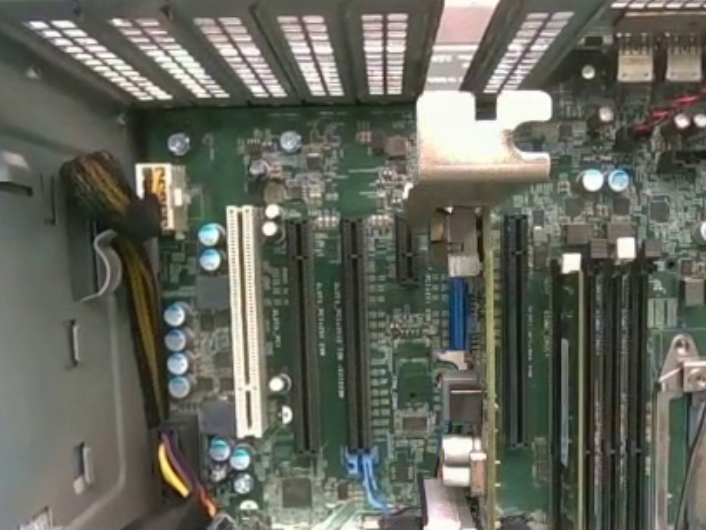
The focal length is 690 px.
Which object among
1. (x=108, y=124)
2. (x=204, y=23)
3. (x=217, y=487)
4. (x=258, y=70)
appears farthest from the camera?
(x=217, y=487)

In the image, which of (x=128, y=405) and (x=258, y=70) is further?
(x=128, y=405)

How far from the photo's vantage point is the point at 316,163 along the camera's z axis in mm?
266

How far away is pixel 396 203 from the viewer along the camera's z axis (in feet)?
0.87

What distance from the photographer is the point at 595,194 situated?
0.26 m

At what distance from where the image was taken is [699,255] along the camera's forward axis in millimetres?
258

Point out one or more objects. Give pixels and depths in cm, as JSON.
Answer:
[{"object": "gpu", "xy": [461, 323], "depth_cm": 25.7}, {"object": "motherboard", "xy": [314, 340], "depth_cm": 26.4}]

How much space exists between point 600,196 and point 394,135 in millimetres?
82

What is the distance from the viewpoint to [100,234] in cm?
22.9

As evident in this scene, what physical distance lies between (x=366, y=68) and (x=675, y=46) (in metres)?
0.12

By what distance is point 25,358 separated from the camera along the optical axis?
7.32 inches

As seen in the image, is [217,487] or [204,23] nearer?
[204,23]

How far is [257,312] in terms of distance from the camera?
0.26m

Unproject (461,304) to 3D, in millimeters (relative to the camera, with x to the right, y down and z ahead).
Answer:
(41, 15, 257)

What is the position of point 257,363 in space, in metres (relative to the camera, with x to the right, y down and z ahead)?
(-0.035, 0.037, 0.255)

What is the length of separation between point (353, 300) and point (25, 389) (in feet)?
0.38

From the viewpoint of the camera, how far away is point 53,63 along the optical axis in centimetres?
20.4

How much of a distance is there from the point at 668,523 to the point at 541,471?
0.06 metres
